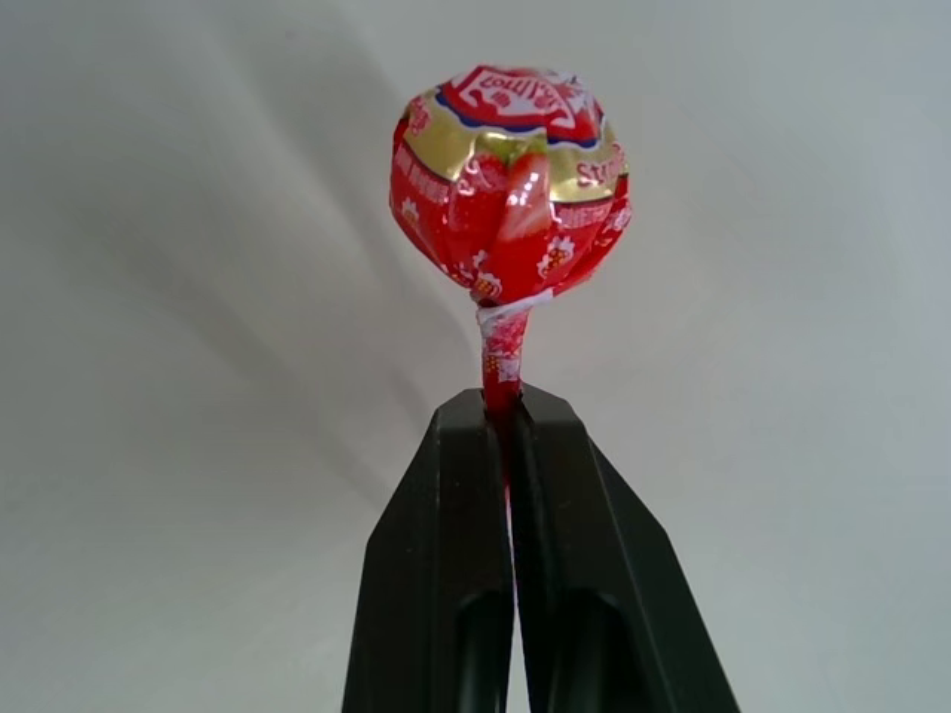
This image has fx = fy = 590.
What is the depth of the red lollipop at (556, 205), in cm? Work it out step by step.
Physical size ≈ 3.0 cm
Edges: (436, 265), (628, 171)
Size in the image = sqrt((628 - 436)^2 + (265 - 171)^2) = 214 px
Depth = focal length * physical size / size in the image = 590 * 3.0 / 214 = 8.3 cm
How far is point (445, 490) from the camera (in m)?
0.07
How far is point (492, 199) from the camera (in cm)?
7.6
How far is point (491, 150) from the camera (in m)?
0.08
